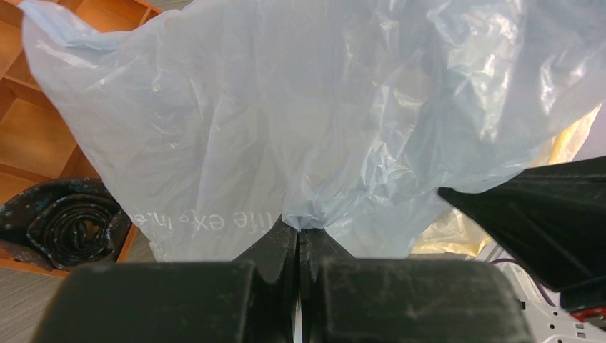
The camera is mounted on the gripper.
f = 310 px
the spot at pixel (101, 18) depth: 41.4 centimeters.
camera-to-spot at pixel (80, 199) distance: 31.4 centimeters.
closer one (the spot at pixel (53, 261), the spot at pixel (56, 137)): The spot at pixel (53, 261).
